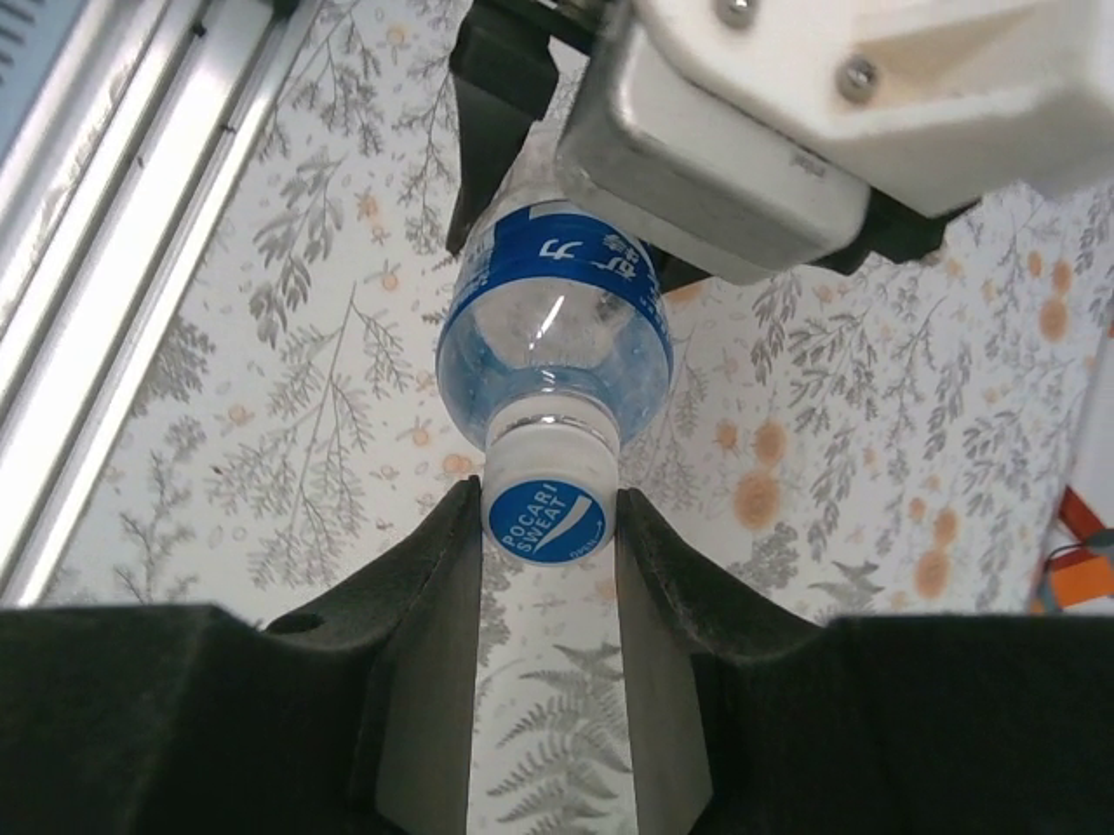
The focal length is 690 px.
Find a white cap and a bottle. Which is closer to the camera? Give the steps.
White cap: pixel (550, 470), depth ≈ 14.2 cm
Bottle: pixel (554, 352), depth ≈ 16.8 cm
Depths: 14.2 < 16.8
Closer: white cap
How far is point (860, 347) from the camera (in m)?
0.523
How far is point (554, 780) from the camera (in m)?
0.409
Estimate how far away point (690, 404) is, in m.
0.463
